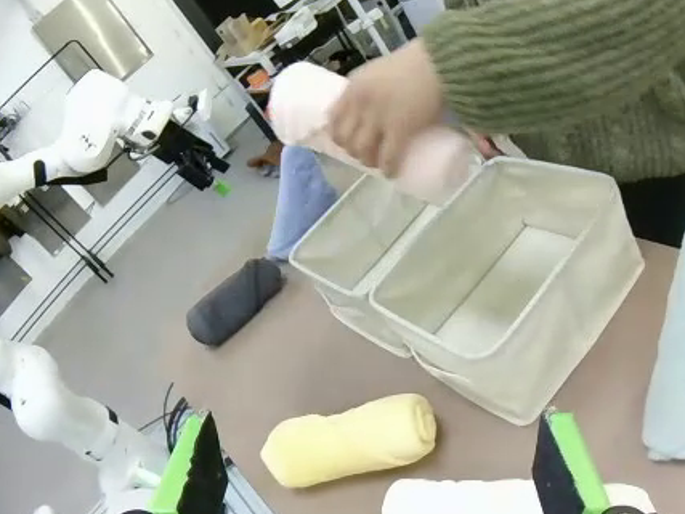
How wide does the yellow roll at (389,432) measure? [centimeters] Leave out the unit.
7.8

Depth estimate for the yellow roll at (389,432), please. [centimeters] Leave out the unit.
66.6

